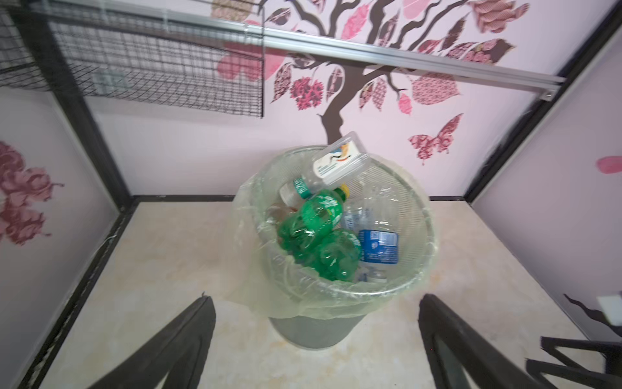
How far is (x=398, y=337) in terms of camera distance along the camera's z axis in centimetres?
45.6

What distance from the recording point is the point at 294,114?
1.862 feet

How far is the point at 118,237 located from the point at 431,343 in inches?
26.36

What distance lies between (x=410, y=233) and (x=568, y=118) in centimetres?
68.2

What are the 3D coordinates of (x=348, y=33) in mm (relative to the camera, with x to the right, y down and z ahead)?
(74, -307, 468)

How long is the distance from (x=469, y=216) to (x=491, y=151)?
0.236m

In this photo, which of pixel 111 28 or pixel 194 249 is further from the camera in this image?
pixel 194 249

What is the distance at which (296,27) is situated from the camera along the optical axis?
0.444 meters

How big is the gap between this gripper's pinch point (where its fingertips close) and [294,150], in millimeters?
302

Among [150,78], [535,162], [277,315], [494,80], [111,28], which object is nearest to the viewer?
[277,315]

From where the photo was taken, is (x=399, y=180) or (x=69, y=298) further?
(x=69, y=298)

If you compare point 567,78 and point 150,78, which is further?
point 567,78

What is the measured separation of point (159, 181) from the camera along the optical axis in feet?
1.969

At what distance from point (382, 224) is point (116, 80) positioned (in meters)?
0.596

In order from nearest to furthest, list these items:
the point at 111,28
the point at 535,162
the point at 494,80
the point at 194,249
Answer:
the point at 111,28, the point at 194,249, the point at 494,80, the point at 535,162

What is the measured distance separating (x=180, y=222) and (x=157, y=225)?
50 millimetres

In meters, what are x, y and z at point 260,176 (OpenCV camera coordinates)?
(-0.076, -0.012, 0.306)

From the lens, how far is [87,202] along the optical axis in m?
0.496

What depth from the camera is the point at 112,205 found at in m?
0.576

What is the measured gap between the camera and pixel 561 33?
21.76 inches

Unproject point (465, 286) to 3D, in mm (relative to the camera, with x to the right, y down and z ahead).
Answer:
(398, 248, 573)

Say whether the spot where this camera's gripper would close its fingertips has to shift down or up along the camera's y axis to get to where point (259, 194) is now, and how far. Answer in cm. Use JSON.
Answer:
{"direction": "up", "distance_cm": 4.0}

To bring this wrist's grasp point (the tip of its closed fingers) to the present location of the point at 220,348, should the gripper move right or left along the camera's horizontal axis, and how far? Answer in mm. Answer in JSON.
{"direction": "left", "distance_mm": 170}

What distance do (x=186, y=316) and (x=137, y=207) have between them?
65.1 centimetres

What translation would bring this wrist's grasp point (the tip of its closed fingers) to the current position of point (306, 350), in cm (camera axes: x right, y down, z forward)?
(-1.5, 24.2, 31.7)

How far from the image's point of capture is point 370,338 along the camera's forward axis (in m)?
0.445

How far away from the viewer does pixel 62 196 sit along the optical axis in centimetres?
43.5
